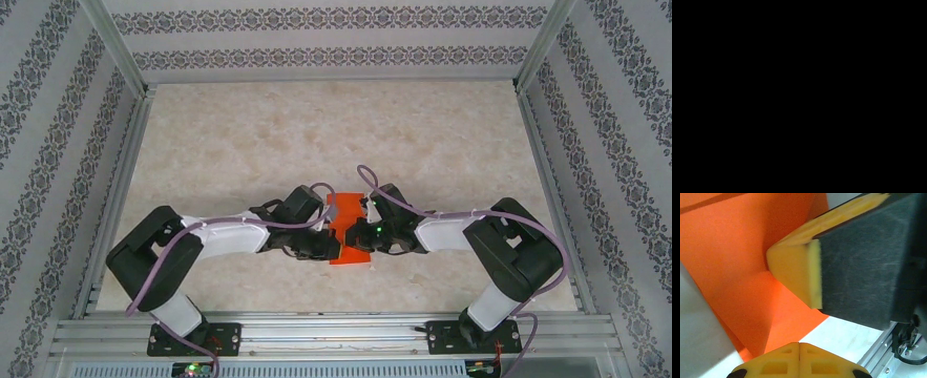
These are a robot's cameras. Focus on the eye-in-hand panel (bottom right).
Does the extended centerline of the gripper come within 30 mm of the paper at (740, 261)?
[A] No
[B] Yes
[A] No
